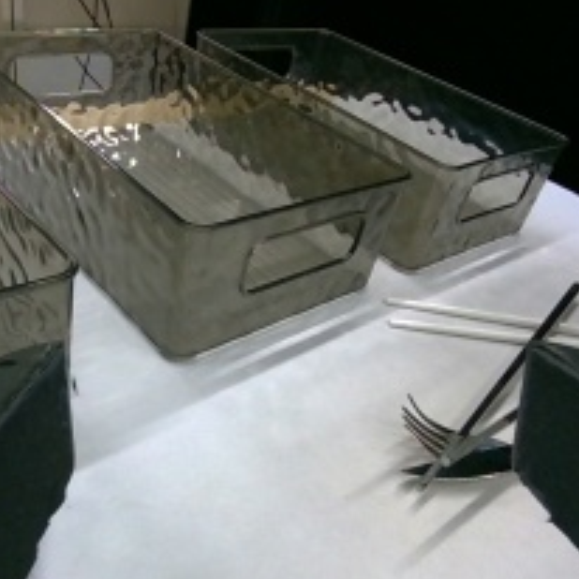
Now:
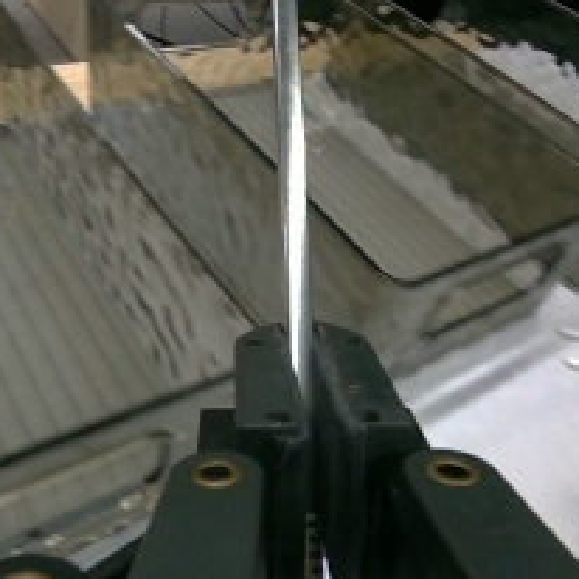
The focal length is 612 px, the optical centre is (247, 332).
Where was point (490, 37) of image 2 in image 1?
[334, 86]
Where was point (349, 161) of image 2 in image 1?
[207, 182]
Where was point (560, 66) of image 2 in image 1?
[390, 103]
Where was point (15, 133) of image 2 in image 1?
out of view
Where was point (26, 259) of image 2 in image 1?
out of view
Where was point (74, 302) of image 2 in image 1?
out of view
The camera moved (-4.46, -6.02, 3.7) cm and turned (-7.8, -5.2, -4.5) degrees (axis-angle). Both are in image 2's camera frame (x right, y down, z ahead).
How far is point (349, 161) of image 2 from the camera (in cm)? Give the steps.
Same point in image 1: (207, 182)
Lens distortion: small
With the camera's turn undone = (207, 182) rotated by (7.8, 5.2, 4.5) degrees = (278, 90)
Disparity in x = 278 - 349 = -71 px
Pixels from centre = 278 - 247 = 31 px
Depth = (focal length × move right - pixels from centre × move ahead) / disparity = (612 × (-4.46) - 31 × 3.7) / (-71) = (-2729.52 - 114.7) / (-71) = -2844.22 / (-71) = 40.1 cm
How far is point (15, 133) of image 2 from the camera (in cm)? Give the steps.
Same point in image 1: out of view, so can't triangulate
Depth by eye ≈ 33.4 cm
